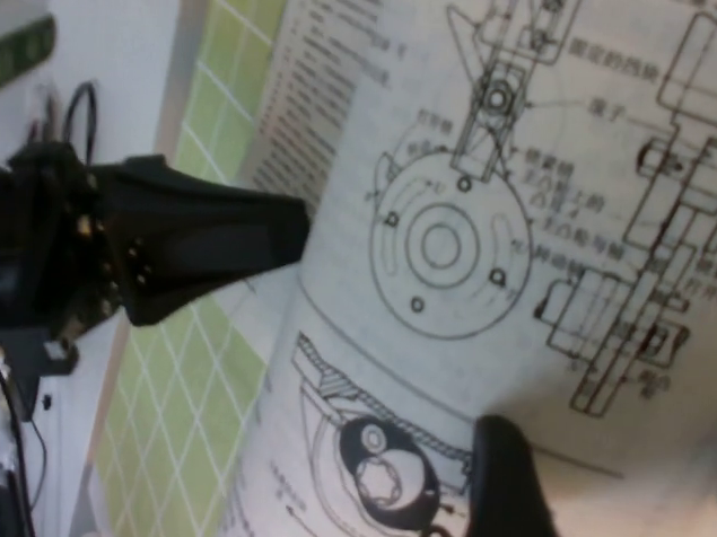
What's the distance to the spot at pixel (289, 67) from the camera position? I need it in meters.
0.307 meters

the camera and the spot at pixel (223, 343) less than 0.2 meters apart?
nope

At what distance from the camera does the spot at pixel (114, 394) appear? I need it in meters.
0.552 meters

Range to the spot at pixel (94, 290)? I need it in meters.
0.265 meters

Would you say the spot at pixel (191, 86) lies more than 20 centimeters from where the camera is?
yep

